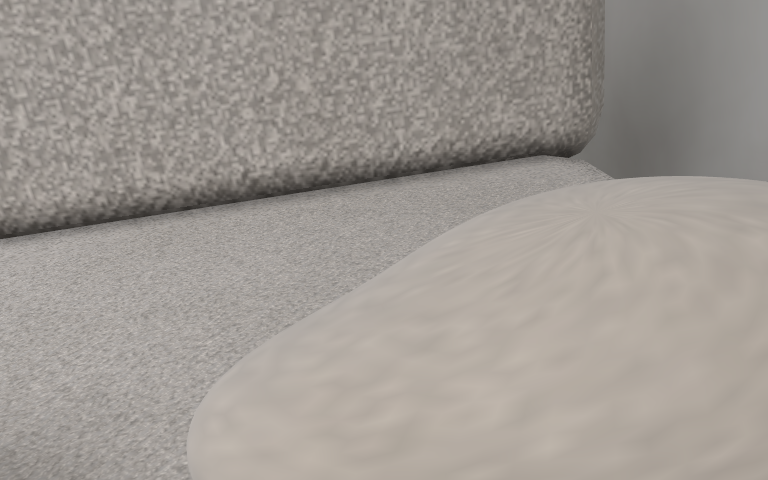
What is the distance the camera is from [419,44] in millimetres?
840

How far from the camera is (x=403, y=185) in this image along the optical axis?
0.87m

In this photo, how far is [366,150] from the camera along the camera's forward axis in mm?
878

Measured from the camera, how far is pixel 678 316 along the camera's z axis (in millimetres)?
225

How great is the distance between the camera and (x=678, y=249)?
9.57 inches

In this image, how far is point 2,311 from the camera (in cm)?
65.6

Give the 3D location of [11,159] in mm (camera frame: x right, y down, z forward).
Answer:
(-436, -94, 815)

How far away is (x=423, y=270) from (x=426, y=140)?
24.63 inches

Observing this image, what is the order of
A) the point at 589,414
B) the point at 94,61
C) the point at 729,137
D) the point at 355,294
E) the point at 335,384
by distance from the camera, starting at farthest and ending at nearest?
1. the point at 729,137
2. the point at 94,61
3. the point at 355,294
4. the point at 335,384
5. the point at 589,414

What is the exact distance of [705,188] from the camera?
28.0cm

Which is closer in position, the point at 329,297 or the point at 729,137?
the point at 329,297

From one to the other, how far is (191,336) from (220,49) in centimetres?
38.4

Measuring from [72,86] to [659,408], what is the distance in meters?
0.77

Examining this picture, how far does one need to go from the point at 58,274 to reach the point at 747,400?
26.91 inches

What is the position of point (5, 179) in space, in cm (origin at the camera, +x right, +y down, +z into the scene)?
(-44.7, -7.1, 82.2)

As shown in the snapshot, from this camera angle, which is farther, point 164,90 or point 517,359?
point 164,90

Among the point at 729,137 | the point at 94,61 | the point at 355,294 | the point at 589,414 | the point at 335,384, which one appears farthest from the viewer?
the point at 729,137

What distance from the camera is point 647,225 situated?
0.26 metres

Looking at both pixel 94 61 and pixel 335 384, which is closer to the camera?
pixel 335 384

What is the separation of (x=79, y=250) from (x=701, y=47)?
1.00 metres

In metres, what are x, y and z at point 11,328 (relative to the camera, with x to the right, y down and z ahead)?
(-0.332, 0.079, 0.620)

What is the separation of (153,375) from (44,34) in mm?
463

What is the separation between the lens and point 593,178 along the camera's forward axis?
0.83 metres
